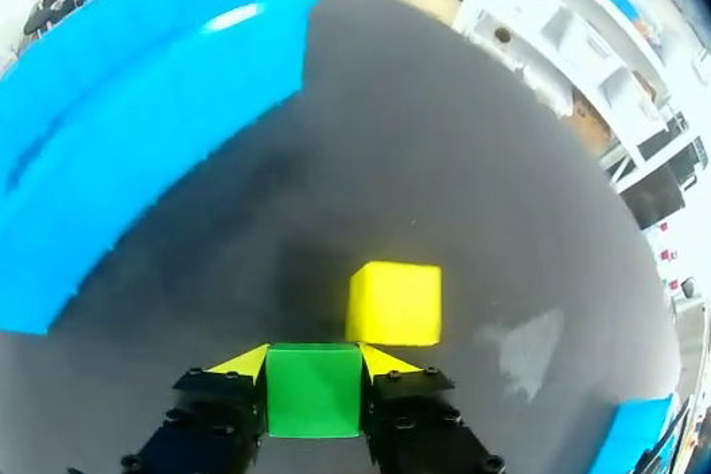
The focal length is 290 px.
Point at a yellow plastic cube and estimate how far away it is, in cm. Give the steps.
Pixel: (393, 305)
Opposite edges: (393, 344), (396, 262)
Apparent span = √((396 - 393)² + (344 - 262)²) = 82 px
Real span ≈ 3.0 cm
Depth = focal length × real span / apparent span = 290 × 3.0 / 82 = 10.6 cm
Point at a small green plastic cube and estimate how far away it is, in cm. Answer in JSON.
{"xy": [313, 393], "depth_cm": 8.2}
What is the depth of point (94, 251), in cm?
10.8
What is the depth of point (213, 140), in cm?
13.4
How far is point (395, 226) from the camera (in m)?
0.137
